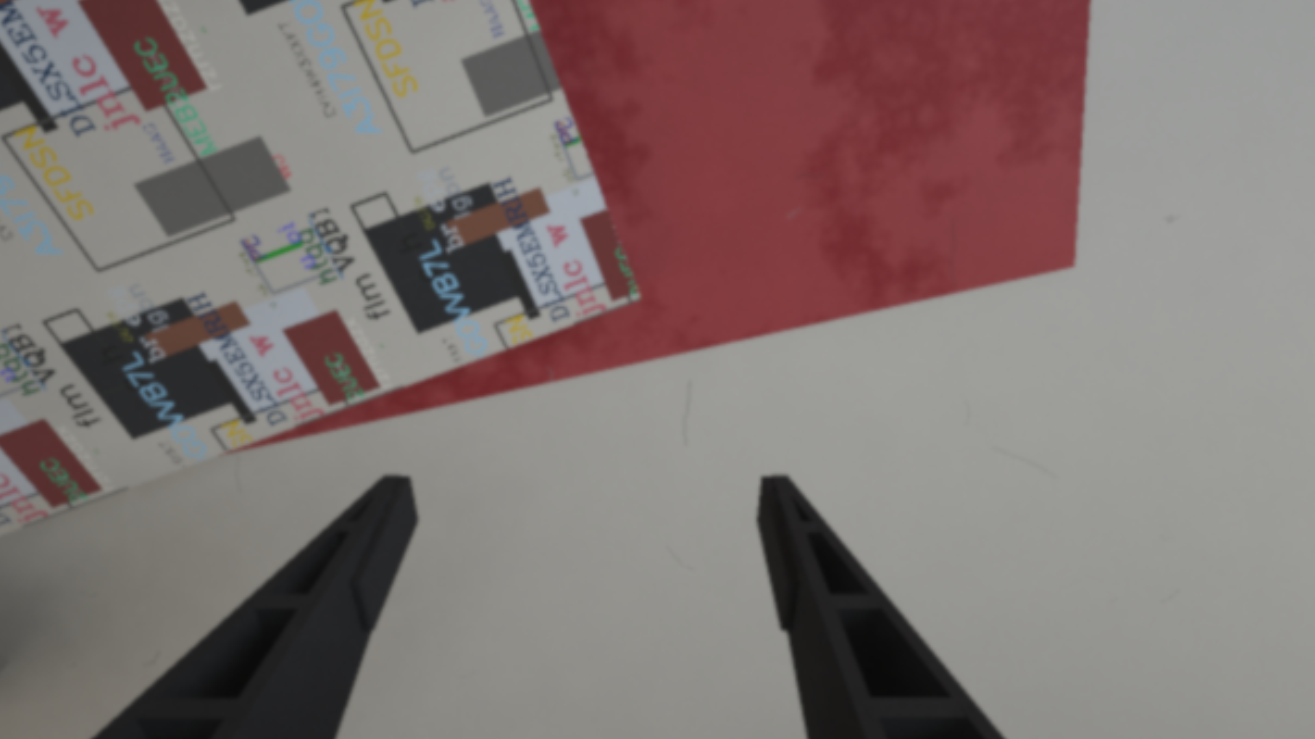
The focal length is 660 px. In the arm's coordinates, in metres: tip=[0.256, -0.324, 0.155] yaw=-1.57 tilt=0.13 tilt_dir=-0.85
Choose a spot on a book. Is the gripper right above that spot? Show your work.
Book: pixel (238, 135)
Spot straight below the gripper: (580, 360)
Error right in the image ≈ -0.077 m
Error up in the image ≈ 0.065 m
Image right, in the arm's axes = (cos(yaw), sin(yaw)) = (cos(-1.57), sin(-1.57)) = (0.001, -1.000)
Image up, in the arm's axes = (-sin(yaw), cos(yaw)) = (1.000, 0.001)
Move = error right * image right + error up * image up = -0.077 * (0.001, -1.000) + 0.065 * (1.000, 0.001) = (0.065, 0.077) m
Target = tip + move = (0.256, -0.324) + (0.065, 0.077) = (0.321, -0.247) m
Distance to move = sqrt(0.065^2 + 0.077^2) = 0.101 m
Lined up (within 0.02 m)? 0.101 >= 0.02, so no
